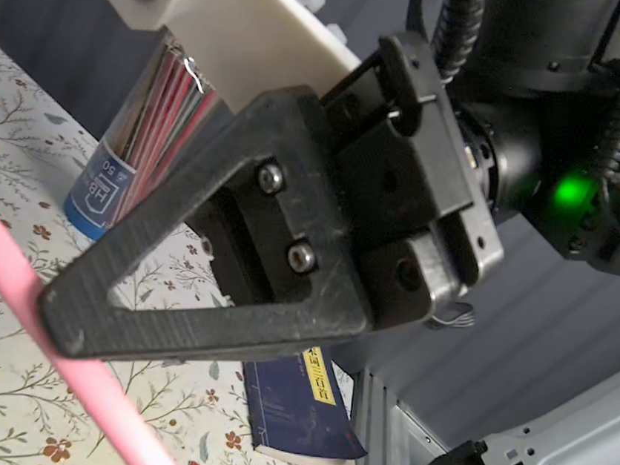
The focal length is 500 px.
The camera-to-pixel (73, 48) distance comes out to 27.0 in.
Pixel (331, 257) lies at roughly 4.9 in from the camera.
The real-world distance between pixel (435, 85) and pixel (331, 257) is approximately 1.8 in.
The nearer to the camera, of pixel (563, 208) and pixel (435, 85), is pixel (435, 85).
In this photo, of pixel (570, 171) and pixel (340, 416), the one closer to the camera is pixel (570, 171).
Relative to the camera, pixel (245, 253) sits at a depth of 5.4 in.
